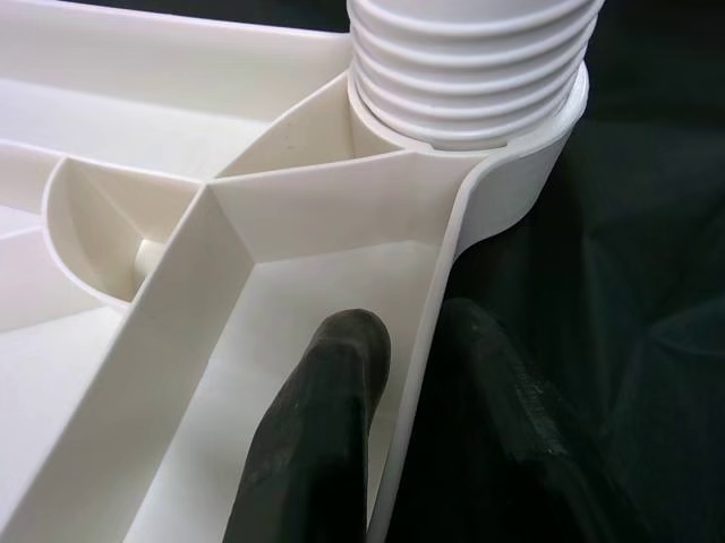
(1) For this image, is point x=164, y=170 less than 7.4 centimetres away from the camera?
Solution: No.
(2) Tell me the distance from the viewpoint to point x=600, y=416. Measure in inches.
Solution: 3.8 inches.
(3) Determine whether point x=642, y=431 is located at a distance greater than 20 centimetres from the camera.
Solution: No.
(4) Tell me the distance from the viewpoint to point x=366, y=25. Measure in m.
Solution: 0.085 metres.
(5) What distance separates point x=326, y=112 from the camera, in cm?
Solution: 12.3 centimetres.
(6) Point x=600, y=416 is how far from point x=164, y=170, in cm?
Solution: 15.4 centimetres.
